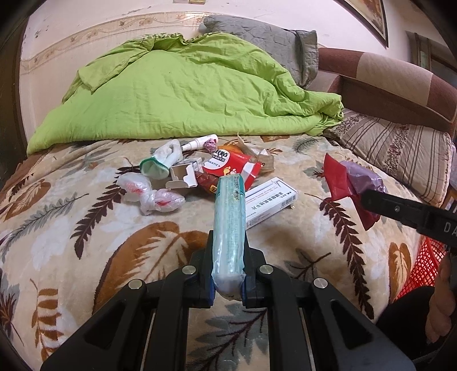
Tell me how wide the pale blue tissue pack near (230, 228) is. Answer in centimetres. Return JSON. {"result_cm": 1.7}
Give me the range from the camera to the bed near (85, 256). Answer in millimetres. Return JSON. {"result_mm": 148}
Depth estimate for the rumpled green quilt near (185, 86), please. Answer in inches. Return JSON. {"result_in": 20.0}
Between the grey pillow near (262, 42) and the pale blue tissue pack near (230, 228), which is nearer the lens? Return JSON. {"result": "pale blue tissue pack"}
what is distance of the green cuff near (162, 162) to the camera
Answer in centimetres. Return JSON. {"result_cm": 24.2}
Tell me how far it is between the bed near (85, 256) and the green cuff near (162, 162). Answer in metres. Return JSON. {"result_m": 0.171}
